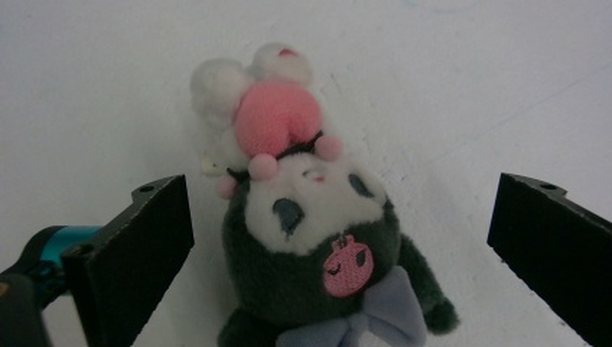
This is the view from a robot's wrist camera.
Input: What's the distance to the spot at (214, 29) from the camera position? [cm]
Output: ~16.8 centimetres
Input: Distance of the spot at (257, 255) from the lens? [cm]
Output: ~9.4 centimetres
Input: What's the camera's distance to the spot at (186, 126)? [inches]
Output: ~6.0 inches
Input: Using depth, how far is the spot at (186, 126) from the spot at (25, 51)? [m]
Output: ~0.088 metres
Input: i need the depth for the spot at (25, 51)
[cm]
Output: ~15.3 centimetres
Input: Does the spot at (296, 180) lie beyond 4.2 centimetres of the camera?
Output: Yes
